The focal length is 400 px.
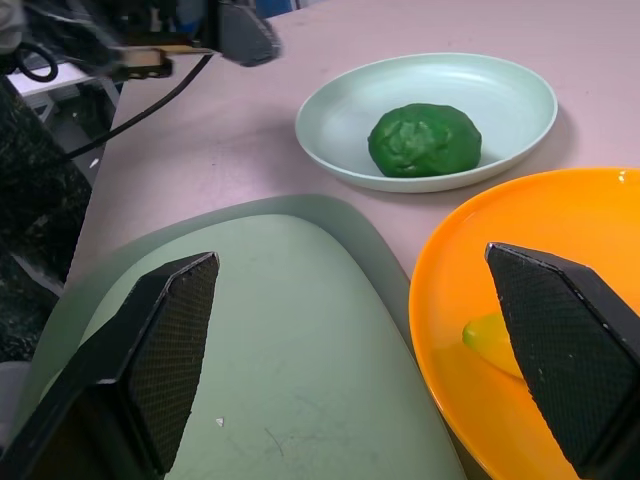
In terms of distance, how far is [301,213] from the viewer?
0.27 metres

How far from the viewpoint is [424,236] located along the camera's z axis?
236mm

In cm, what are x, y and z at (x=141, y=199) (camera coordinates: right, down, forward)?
(-14.3, -3.4, 32.5)

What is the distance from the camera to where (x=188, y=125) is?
1.323 feet

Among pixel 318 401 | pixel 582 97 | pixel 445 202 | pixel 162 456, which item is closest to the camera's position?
pixel 162 456

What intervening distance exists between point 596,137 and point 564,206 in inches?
3.64

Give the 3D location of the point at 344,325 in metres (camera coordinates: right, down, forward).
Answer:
(0.015, 0.043, 0.198)

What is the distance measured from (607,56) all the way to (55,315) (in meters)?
0.49

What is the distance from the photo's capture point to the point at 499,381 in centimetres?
16.3

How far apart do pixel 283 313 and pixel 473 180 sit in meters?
0.14

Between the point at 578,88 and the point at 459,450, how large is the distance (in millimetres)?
316

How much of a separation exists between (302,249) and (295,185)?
0.07 meters

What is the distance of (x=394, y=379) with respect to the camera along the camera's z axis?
0.571 feet

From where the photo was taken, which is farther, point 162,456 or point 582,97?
point 582,97

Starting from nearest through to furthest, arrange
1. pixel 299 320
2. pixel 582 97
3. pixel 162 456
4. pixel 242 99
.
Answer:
pixel 162 456
pixel 299 320
pixel 582 97
pixel 242 99

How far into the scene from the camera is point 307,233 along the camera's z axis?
0.814 feet

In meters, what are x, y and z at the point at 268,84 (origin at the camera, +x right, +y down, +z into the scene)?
(-0.052, -0.175, 0.441)

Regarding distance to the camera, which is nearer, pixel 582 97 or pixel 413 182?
pixel 413 182

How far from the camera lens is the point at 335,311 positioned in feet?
0.67

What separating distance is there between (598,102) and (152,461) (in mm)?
374

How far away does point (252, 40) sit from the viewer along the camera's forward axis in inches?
7.71

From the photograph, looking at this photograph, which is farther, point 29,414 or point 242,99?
point 242,99

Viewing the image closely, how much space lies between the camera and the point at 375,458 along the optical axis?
0.15 meters
